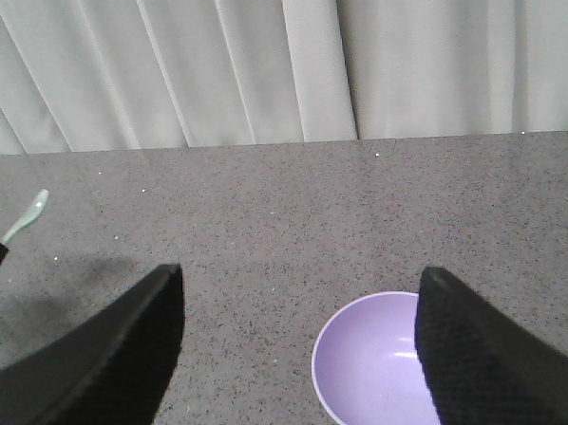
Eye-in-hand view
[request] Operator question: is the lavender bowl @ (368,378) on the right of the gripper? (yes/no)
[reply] Yes
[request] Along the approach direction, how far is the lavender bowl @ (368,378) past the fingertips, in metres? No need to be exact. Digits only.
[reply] 0.21
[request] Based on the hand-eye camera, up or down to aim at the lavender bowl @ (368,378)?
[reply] down
